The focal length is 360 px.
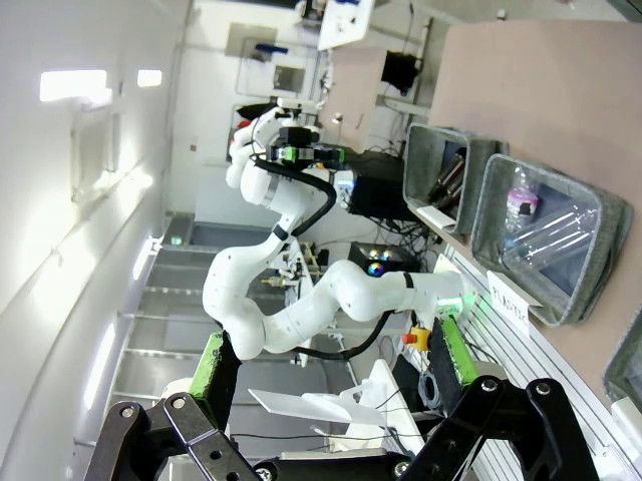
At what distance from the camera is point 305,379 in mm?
3761

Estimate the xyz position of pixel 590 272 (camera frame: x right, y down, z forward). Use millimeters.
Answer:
(391, 36, 430)

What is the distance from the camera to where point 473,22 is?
6.483 feet

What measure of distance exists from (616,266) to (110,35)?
361.6 centimetres

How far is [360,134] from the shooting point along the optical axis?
1.911m

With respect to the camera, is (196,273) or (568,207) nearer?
(568,207)

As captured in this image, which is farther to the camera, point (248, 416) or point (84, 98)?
point (248, 416)

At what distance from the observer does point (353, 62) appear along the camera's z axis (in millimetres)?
2059

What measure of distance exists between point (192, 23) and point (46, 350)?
5.224 meters

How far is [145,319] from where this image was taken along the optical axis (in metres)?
3.837

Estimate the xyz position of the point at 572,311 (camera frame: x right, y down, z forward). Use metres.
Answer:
(0.383, 0.098, 0.461)

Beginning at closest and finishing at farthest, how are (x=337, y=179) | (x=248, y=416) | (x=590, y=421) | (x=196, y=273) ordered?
(x=590, y=421) < (x=337, y=179) < (x=248, y=416) < (x=196, y=273)

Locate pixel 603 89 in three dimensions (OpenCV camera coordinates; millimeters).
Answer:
(485, -271, 450)

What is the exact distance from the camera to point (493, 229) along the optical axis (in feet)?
2.283

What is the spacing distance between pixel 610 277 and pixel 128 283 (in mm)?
4459

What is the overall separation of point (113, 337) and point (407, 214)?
10.247ft

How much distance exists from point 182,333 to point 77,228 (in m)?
1.842

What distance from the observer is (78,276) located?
243.8 cm

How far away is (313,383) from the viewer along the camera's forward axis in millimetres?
3734

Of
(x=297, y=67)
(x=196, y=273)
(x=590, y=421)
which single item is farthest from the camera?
(x=297, y=67)

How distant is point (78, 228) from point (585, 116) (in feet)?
9.966

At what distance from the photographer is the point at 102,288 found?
3.043 m

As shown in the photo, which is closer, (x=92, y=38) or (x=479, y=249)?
(x=479, y=249)
